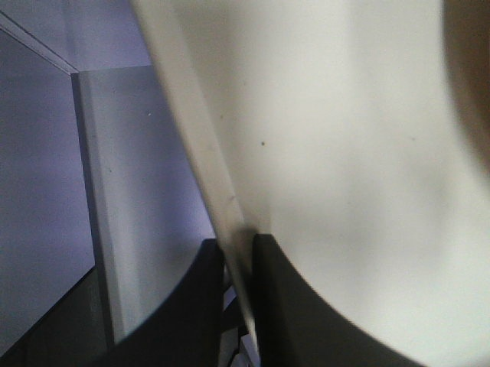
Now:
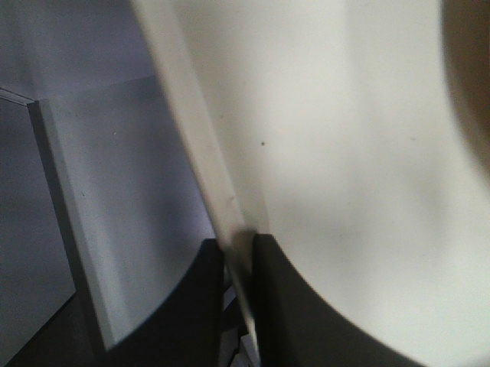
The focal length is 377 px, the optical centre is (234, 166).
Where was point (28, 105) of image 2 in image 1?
[72, 75]
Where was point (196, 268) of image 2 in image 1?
on the gripper
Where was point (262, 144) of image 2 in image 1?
moved
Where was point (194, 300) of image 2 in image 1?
on the gripper
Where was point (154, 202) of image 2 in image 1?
[181, 186]
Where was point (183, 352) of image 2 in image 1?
on the gripper
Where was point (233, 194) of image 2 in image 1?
moved
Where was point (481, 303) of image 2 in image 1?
out of view
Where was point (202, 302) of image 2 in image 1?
on the gripper
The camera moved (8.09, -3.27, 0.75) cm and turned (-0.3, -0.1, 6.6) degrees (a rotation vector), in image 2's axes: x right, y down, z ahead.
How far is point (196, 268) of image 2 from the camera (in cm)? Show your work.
Match in image 1: it moves with the camera, so can't triangulate
Depth by eye: about 9.3 cm
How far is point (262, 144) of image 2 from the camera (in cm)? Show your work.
Match in image 1: it moved, so can't triangulate
Depth by eye: about 12.9 cm
